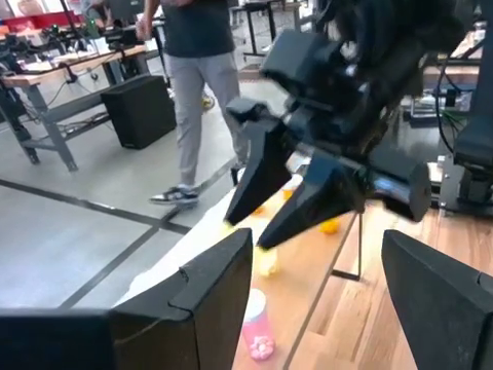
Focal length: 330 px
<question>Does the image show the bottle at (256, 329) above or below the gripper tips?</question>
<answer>In the image, the bottle at (256, 329) is below the gripper tips.</answer>
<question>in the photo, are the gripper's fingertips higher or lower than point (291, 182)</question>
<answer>In the photo, the gripper's fingertips appear lower than point (291, 182).</answer>
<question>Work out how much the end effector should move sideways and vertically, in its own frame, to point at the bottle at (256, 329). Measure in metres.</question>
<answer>Move 0.04 metres to the left and 0.14 metres down.</answer>
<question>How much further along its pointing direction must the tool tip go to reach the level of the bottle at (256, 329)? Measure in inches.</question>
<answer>4 inches from the fingertips.</answer>
